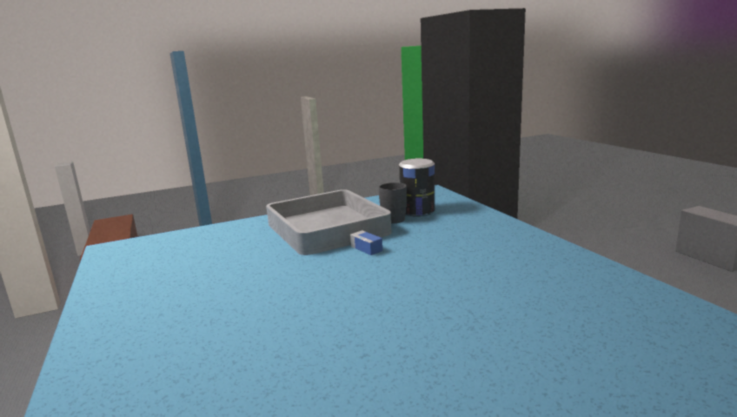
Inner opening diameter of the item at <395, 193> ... 52mm
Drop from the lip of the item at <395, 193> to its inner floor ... 70mm
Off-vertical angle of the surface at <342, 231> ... 0°
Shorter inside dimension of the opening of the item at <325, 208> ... 177mm
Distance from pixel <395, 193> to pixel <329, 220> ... 152mm
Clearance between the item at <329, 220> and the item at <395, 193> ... 11mm
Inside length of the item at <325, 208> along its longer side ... 202mm
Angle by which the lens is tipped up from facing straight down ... 72°
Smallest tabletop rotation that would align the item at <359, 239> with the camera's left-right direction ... 51°
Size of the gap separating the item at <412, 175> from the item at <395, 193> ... 6mm
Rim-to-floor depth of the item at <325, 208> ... 36mm
